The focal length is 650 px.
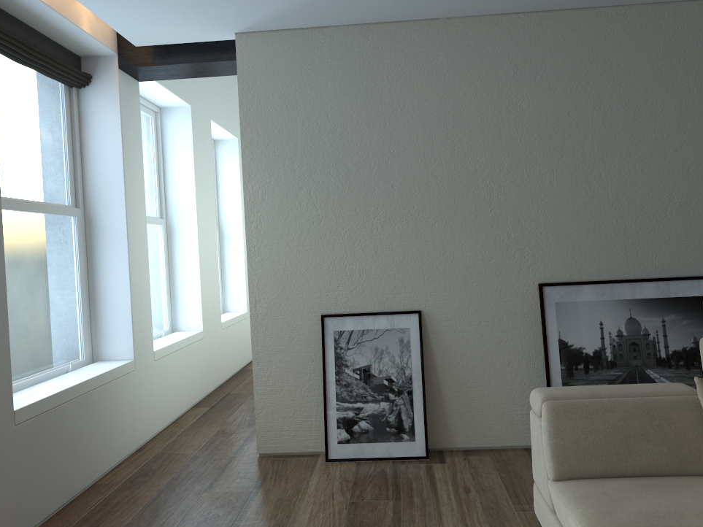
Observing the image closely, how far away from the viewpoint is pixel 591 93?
4401mm

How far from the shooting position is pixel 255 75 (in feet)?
15.0

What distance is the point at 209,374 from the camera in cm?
687

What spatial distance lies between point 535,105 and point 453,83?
0.58 metres

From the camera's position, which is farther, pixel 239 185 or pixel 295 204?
pixel 239 185

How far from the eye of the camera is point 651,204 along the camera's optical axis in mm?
4392

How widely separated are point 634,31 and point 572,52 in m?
0.43

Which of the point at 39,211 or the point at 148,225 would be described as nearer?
the point at 39,211

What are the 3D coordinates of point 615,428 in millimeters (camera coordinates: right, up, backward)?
(1163, -726, -2851)

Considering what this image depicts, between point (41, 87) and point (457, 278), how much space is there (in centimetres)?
318

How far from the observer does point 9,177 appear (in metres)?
4.08

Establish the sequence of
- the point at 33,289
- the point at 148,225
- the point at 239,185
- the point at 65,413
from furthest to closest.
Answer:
the point at 239,185 > the point at 148,225 > the point at 33,289 > the point at 65,413

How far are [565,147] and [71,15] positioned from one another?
3.39m

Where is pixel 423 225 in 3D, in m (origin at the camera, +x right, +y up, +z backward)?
(0.50, 0.26, -4.50)

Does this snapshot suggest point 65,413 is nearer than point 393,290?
Yes

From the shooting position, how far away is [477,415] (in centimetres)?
451

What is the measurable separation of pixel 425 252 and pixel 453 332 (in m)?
0.59

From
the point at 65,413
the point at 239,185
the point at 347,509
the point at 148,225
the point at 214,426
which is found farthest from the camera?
the point at 239,185

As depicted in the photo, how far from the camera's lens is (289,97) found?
14.9 feet

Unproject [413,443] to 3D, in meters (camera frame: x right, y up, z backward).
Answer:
(0.42, -1.21, -4.37)

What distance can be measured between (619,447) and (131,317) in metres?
3.58

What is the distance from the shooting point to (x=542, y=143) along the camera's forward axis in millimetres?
4432

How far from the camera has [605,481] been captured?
108 inches
